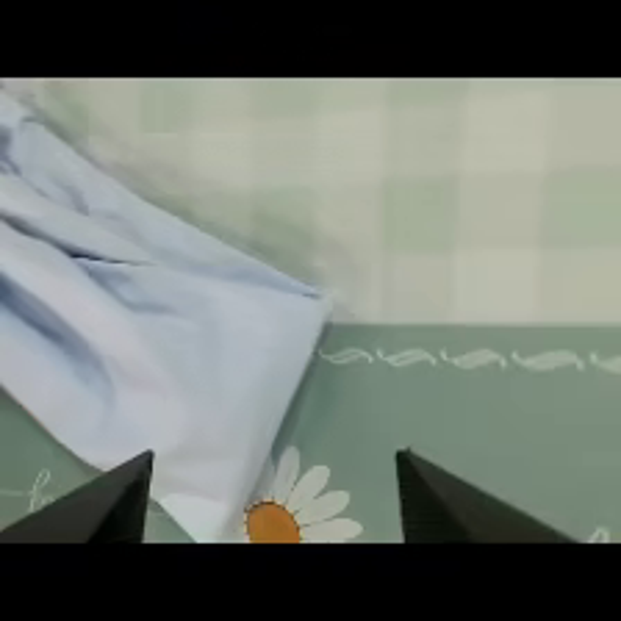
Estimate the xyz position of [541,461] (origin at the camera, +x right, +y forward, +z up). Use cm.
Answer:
(13.6, 31.8, -5.8)

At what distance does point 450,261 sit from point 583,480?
126mm

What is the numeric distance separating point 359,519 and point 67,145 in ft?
0.987

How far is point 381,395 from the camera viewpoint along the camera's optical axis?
35.5 cm

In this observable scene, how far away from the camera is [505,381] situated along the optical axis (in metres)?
0.320

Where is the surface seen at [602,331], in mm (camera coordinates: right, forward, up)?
(155, 296, 6)

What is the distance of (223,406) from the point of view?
391 mm

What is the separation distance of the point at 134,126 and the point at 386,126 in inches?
6.39

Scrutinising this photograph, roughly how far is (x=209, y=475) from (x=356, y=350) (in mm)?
127

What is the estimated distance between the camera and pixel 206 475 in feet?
1.325

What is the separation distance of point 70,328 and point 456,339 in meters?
0.231

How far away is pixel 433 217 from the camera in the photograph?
325 millimetres

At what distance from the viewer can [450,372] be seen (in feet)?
1.093

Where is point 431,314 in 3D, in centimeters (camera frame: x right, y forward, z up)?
(8.5, 33.4, 1.6)

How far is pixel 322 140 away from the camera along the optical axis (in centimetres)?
34.6

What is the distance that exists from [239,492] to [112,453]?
0.088 metres

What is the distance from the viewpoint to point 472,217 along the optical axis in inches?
12.46

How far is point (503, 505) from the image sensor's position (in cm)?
15.2
